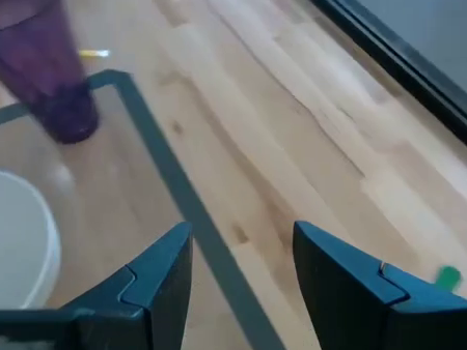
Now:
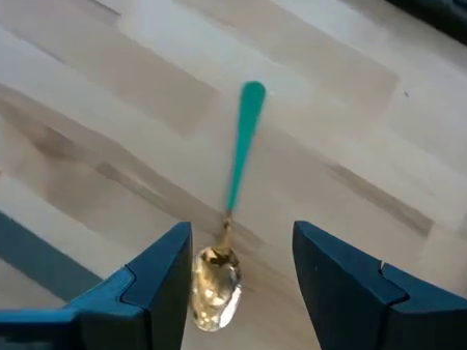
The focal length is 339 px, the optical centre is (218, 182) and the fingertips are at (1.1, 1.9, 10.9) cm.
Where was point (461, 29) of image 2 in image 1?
out of view
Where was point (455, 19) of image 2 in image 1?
out of view
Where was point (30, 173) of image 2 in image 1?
[269, 252]
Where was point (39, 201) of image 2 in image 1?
[266, 272]
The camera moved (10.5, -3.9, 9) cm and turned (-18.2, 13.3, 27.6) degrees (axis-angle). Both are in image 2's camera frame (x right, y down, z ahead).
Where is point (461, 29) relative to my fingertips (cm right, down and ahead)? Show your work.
Same point in image 1: out of view, so can't triangulate
Depth by eye ~ 25.4 cm
Right of the camera ~ 18.5 cm
Down from the camera ~ -11.7 cm
From the fingertips = (right, down, depth) - fingertips = (18.5, -11.7, 25.4) - (1.1, 1.9, 10.9) = (17.4, -13.6, 14.5) cm
If I closed now, would that point be between the fingertips? no
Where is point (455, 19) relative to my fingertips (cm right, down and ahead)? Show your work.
Same point in image 1: out of view, so can't triangulate
Depth by eye ~ 25.1 cm
Right of the camera ~ 17.8 cm
Down from the camera ~ -12.3 cm
From the fingertips = (right, down, depth) - fingertips = (17.8, -12.3, 25.1) - (1.1, 1.9, 10.9) = (16.7, -14.2, 14.2) cm
If I closed now, would that point be between the fingertips? no
